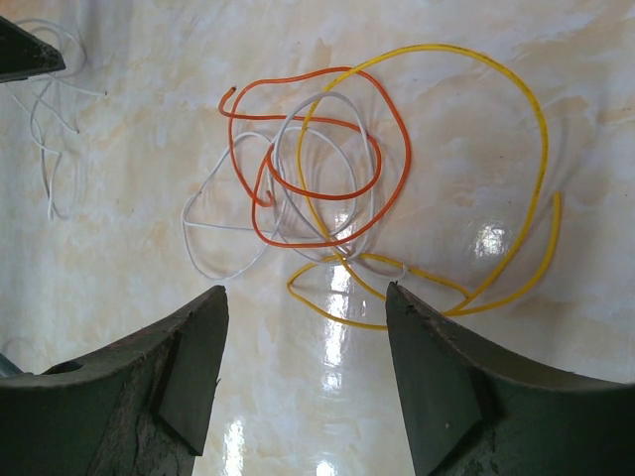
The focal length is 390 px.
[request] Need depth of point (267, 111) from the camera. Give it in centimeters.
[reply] 21.1 cm
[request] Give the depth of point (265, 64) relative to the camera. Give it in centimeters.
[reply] 21.2 cm
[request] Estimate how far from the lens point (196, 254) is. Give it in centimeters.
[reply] 24.7 cm
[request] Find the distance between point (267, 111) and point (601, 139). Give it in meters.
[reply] 0.152 m
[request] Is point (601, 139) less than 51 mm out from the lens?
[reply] no
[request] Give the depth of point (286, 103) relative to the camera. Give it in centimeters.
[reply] 20.4 cm
